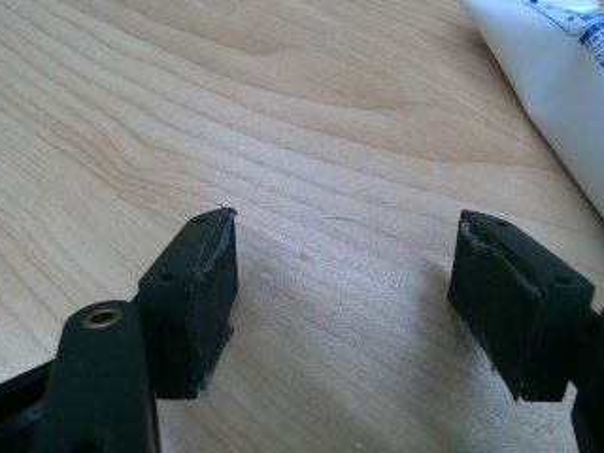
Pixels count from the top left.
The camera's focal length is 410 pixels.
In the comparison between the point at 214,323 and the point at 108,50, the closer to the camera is the point at 214,323.
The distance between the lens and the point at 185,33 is 159 millimetres.
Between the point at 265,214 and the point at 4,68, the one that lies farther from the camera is the point at 4,68.
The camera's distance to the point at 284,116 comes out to 137 millimetres.
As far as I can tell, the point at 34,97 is 143 millimetres from the camera.
